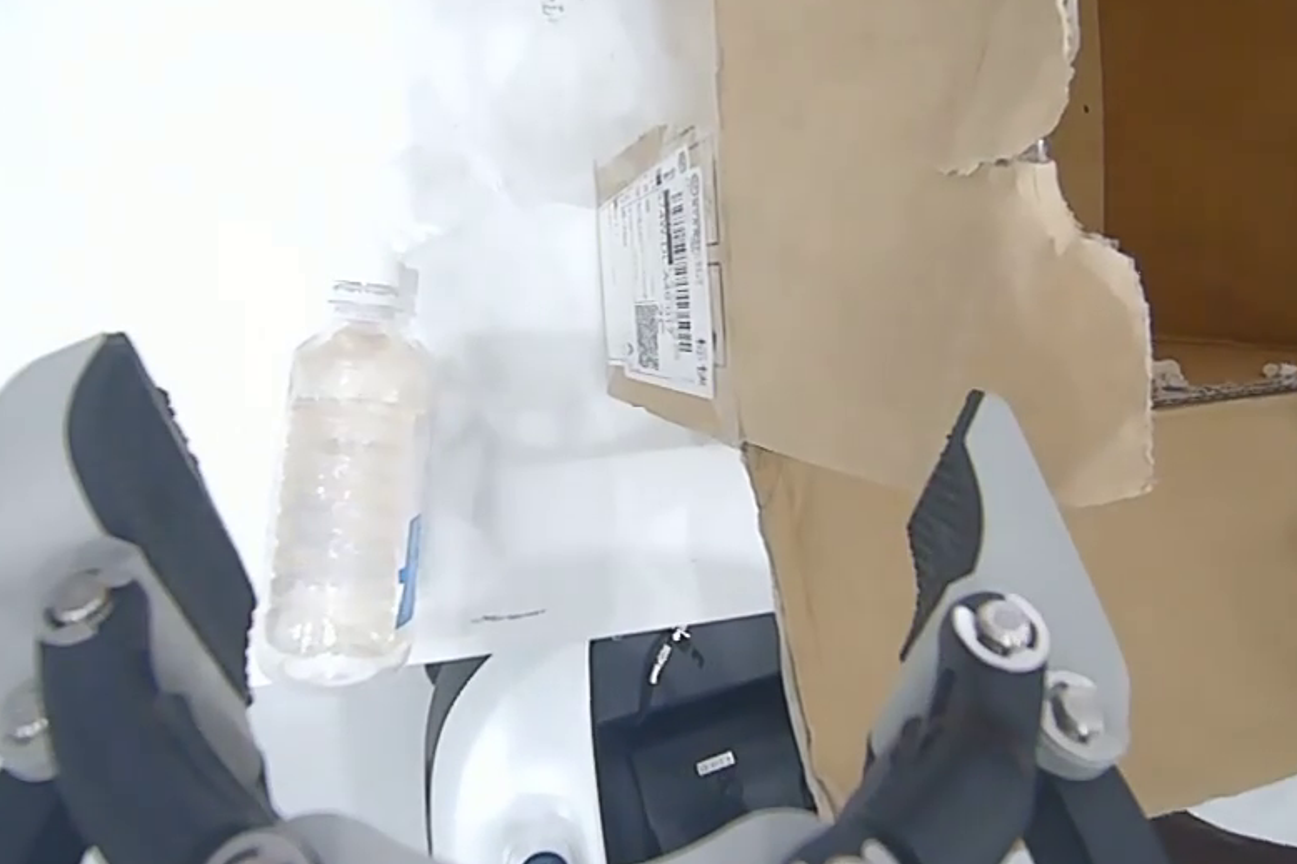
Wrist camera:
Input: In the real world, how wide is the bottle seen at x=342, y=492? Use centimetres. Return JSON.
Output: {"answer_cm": 6.0}
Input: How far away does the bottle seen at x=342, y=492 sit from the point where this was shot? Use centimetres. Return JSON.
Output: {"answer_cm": 33.0}
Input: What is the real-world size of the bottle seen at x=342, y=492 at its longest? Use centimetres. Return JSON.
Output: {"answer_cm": 16.8}
